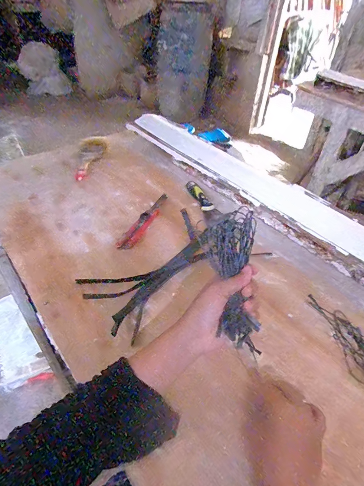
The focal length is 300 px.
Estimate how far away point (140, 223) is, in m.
0.62
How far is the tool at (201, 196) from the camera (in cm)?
69.2
